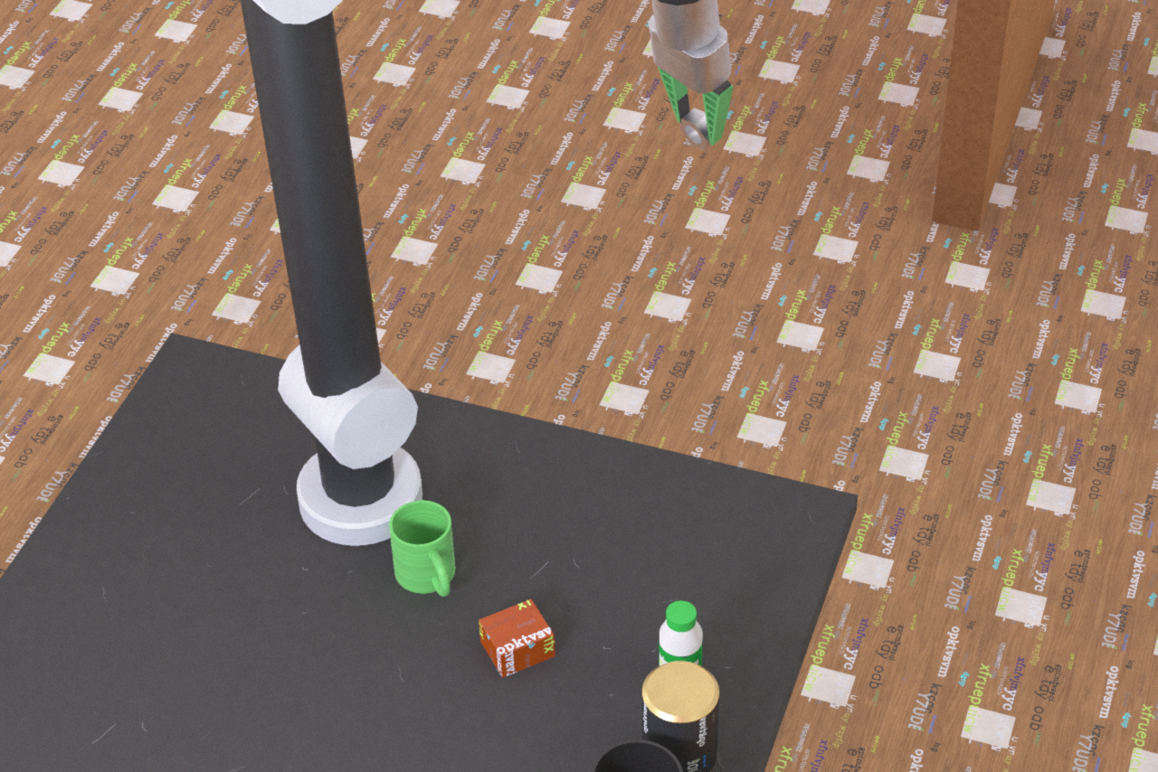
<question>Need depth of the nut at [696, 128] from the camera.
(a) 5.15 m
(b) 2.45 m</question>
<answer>(b) 2.45 m</answer>
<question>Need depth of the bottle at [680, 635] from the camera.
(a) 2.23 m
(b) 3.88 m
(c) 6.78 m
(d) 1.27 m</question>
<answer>(a) 2.23 m</answer>
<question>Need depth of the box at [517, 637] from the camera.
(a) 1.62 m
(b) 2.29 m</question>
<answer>(b) 2.29 m</answer>
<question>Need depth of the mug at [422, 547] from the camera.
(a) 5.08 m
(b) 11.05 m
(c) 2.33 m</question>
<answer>(c) 2.33 m</answer>
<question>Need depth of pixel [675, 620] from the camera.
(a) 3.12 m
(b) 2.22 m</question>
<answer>(b) 2.22 m</answer>
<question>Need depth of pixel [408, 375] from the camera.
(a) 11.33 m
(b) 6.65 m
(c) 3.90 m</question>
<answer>(c) 3.90 m</answer>
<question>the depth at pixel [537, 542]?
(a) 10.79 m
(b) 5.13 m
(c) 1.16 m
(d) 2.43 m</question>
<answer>(d) 2.43 m</answer>
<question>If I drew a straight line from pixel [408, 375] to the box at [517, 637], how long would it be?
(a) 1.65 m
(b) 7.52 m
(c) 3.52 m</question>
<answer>(a) 1.65 m</answer>
